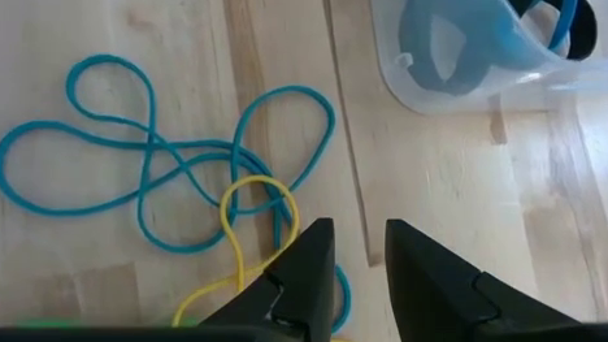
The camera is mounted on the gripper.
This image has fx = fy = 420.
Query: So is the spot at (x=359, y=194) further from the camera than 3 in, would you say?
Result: yes
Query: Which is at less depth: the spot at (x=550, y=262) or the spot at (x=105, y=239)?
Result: the spot at (x=105, y=239)
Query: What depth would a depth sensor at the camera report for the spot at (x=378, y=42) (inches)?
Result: 8 in
